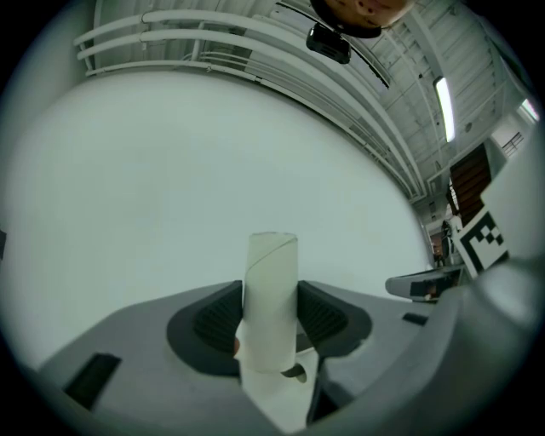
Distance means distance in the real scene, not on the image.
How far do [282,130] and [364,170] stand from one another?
0.765 metres

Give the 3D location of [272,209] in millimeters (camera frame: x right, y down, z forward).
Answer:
(-2, -19, 320)

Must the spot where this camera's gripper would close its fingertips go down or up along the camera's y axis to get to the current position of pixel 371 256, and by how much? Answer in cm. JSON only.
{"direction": "down", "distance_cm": 10.7}

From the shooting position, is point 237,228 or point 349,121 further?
point 349,121

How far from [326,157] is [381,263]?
574mm

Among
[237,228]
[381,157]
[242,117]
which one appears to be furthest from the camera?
[381,157]

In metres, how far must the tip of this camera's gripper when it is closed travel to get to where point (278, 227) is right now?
0.199

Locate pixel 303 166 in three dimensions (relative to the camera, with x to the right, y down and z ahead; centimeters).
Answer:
(11.8, -19.5, 46.5)

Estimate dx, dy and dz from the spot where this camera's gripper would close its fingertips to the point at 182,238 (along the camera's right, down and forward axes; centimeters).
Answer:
(-17.6, -1.3, 10.0)

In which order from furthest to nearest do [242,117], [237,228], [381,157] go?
[381,157], [242,117], [237,228]

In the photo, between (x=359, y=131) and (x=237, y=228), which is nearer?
(x=237, y=228)

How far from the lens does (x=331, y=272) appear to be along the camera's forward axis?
1.042 feet

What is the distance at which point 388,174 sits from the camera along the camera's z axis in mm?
1476

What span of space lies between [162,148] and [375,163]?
6.532 ft

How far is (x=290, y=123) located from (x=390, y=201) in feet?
3.494

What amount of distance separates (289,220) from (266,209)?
0.212ft

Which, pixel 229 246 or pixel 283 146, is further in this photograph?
pixel 283 146

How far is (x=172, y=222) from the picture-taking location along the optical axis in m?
0.211

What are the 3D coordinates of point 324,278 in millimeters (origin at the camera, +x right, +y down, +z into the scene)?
(133, 160, 300)

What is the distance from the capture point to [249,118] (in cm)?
46.5

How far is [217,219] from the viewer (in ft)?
0.833

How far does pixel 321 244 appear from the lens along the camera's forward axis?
1.120ft

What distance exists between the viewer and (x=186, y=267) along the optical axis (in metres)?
0.194

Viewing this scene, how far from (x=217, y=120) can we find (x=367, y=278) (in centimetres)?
78.9

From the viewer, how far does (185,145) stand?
288 millimetres

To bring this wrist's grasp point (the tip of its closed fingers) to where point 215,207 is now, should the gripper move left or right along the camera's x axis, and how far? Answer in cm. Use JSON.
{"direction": "left", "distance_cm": 13.0}

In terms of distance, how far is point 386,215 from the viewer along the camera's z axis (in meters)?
0.695
